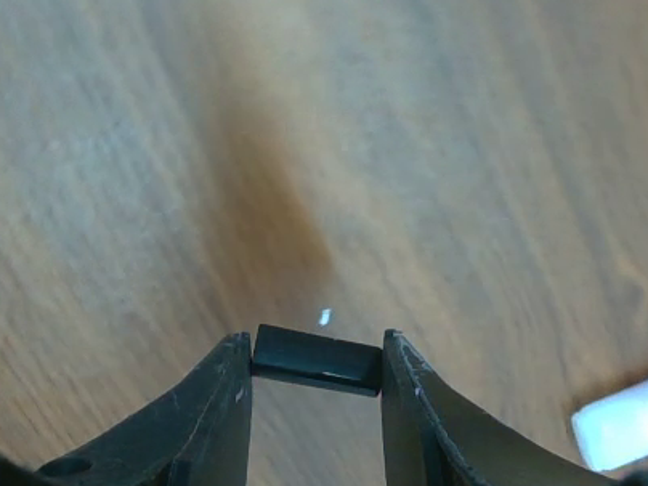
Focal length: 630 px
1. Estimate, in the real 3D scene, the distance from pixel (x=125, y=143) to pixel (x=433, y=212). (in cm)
8.7 cm
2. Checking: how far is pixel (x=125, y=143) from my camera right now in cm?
16.5 cm
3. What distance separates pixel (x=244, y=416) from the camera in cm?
12.5 cm
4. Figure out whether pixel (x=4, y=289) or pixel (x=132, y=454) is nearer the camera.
pixel (x=132, y=454)
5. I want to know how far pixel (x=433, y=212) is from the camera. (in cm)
18.2 cm
